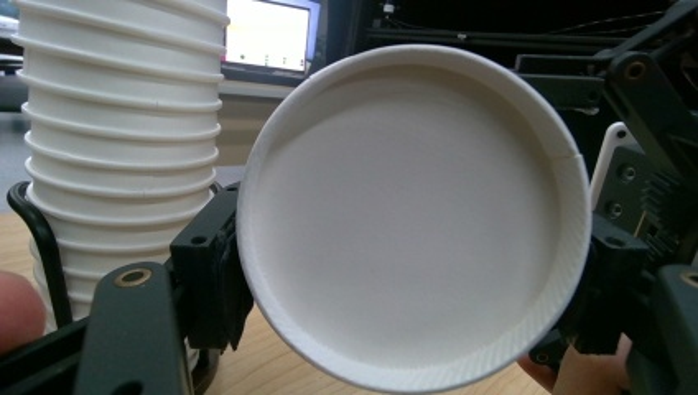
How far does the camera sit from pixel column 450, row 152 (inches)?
about 3.2 in

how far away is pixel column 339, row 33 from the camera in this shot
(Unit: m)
about 1.608 m

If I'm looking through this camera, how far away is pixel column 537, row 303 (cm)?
about 7.8 cm

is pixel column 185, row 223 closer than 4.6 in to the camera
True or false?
false

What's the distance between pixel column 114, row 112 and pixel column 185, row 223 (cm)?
about 6.3 cm

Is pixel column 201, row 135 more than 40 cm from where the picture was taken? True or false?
false

